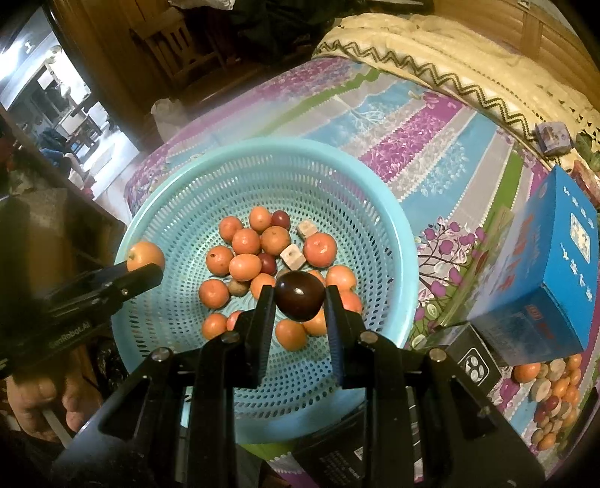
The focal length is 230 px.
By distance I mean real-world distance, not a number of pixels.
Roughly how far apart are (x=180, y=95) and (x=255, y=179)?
1145mm

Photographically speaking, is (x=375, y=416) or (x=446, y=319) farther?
(x=446, y=319)

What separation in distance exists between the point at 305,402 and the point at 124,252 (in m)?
0.276

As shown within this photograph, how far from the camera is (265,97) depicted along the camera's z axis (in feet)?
1.823

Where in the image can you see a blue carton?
[551, 285]

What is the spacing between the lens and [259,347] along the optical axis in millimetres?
76

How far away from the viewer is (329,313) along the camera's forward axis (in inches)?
3.97

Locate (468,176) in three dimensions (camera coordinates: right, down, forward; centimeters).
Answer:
(31.7, -11.4, 32.6)

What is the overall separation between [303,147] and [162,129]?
122.9cm

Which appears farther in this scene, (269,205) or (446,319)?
(269,205)

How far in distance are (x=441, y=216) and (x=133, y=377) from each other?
0.383 metres

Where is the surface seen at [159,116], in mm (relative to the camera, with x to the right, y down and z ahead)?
(-771, -690, 994)

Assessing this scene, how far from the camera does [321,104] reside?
471mm

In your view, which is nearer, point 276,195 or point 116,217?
point 276,195

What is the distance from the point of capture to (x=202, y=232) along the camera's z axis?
34.9 centimetres

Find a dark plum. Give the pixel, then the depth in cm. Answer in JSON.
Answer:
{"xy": [299, 295], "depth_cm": 10.9}

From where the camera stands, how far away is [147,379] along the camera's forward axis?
53mm

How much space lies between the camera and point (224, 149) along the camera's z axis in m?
0.297

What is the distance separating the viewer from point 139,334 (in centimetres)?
21.1
